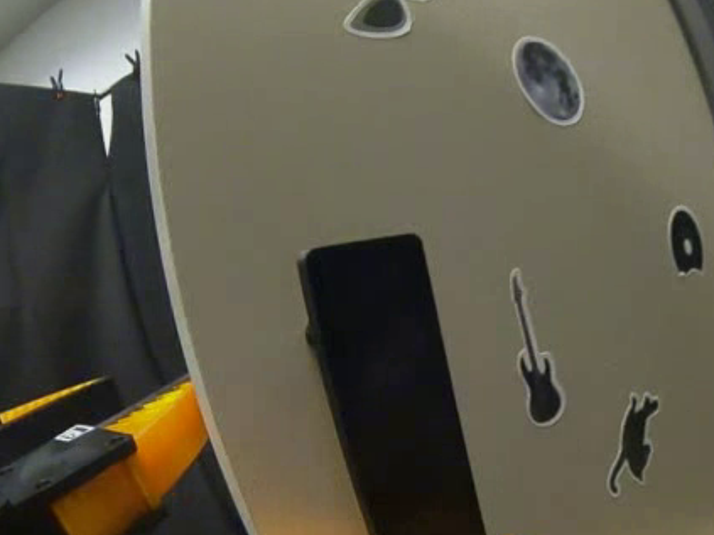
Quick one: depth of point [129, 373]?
92.6 cm
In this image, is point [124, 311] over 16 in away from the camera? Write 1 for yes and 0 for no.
1
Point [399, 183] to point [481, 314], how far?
4.6 cm
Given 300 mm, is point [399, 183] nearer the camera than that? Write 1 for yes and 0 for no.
1
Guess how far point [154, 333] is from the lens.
92.4 cm
